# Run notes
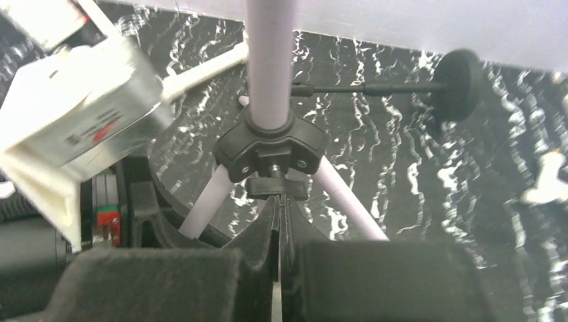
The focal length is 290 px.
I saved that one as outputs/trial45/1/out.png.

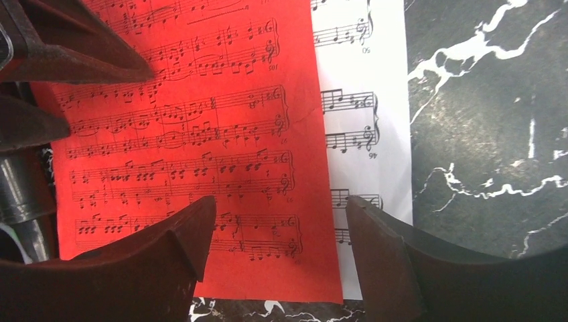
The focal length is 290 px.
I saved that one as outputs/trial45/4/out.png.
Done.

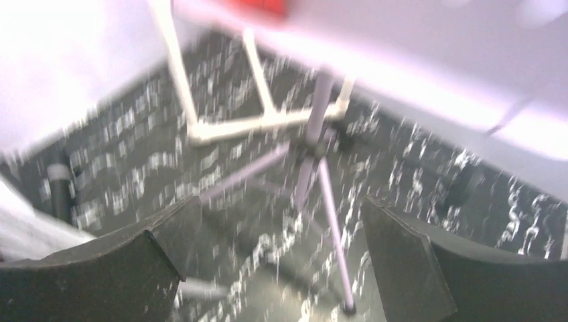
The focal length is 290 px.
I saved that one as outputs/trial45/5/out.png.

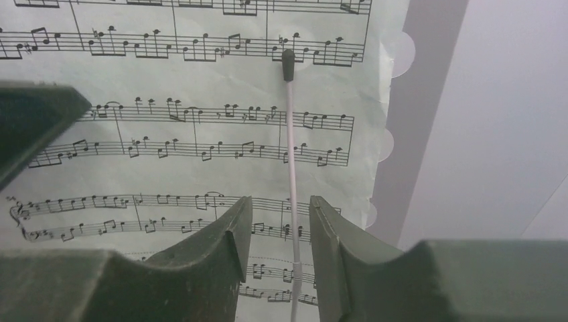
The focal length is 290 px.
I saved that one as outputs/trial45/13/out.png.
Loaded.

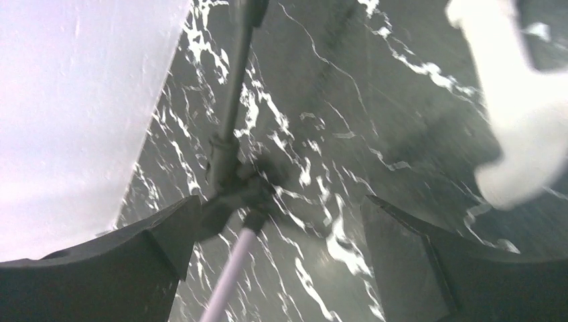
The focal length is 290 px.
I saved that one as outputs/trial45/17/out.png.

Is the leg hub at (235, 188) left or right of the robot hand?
left
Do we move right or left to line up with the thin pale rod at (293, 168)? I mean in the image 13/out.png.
right
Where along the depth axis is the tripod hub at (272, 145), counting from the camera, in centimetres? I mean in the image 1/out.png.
approx. 14.8 centimetres
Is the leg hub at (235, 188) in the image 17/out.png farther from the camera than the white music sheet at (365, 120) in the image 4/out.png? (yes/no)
yes
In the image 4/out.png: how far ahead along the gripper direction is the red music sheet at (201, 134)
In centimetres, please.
approx. 4.4 centimetres
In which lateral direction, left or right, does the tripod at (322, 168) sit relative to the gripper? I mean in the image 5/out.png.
right
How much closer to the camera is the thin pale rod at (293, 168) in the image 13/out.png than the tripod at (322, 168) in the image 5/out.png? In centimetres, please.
27.0 centimetres
